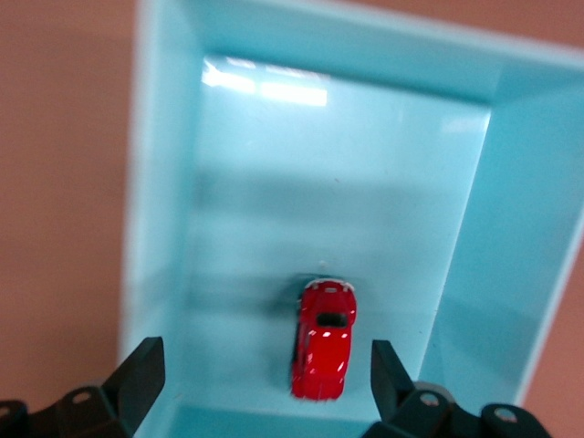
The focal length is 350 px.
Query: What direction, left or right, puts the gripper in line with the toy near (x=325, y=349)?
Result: The toy near (x=325, y=349)? right.
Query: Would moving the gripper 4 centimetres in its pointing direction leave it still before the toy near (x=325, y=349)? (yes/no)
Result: yes
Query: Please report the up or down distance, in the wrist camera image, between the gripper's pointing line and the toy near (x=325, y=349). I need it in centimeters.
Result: Estimate: 4.4 centimetres down.
